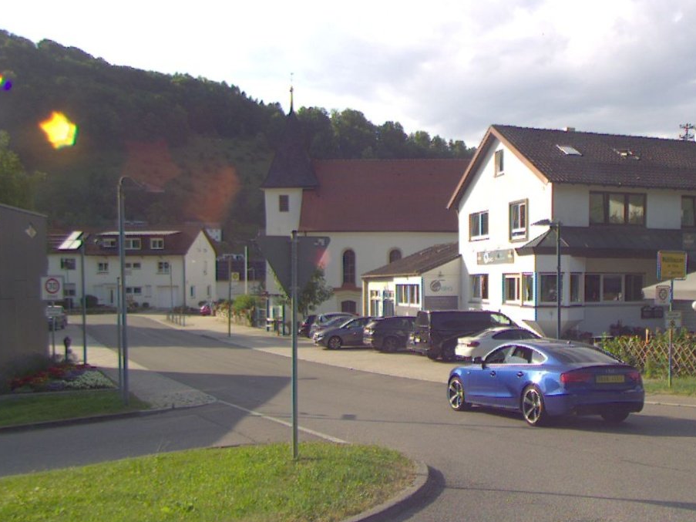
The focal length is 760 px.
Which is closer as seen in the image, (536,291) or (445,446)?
(445,446)

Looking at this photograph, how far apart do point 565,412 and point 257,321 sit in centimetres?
4582

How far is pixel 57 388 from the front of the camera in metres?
20.0

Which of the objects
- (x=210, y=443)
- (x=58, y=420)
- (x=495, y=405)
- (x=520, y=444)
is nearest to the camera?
(x=520, y=444)

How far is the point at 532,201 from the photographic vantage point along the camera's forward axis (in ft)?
105

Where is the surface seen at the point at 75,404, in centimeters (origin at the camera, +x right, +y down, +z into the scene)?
(-564, 292, 1656)

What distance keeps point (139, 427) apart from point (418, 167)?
183ft

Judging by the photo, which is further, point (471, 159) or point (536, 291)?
point (471, 159)

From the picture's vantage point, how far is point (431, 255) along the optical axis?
40529 millimetres

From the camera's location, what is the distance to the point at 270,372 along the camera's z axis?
24.7 meters

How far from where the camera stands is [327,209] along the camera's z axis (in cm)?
6591

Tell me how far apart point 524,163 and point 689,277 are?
11.5 meters

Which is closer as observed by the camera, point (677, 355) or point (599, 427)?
point (599, 427)

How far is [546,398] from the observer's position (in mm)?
11732

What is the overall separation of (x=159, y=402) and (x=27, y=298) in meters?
14.1

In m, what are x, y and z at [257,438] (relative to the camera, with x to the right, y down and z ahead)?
(-1.19, 2.27, 10.22)

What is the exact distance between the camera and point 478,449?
374 inches

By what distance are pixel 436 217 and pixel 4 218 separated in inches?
1606

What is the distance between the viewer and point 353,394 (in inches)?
679

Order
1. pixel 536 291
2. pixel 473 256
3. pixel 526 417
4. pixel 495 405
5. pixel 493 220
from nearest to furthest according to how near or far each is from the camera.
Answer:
1. pixel 526 417
2. pixel 495 405
3. pixel 536 291
4. pixel 493 220
5. pixel 473 256

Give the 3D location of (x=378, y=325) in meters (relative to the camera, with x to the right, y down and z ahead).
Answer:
(1.51, 2.88, 35.22)

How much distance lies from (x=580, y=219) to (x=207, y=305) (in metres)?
53.6

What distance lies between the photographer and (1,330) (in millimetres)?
27783
